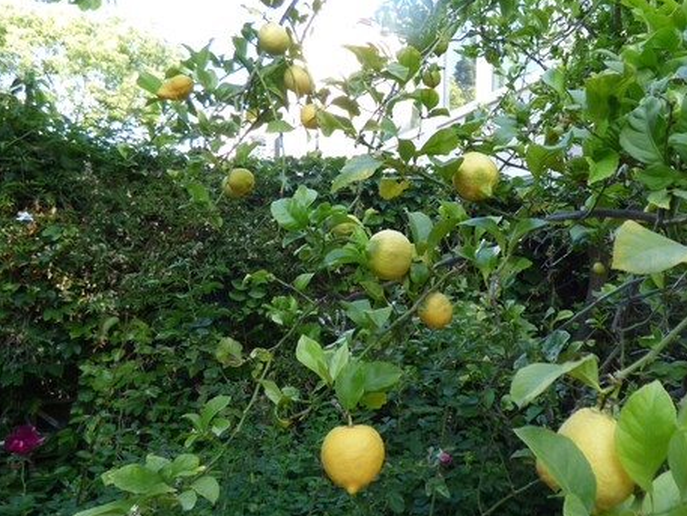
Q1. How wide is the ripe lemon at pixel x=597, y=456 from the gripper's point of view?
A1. 6.2 centimetres

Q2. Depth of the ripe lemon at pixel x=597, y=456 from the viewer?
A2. 56.1 centimetres

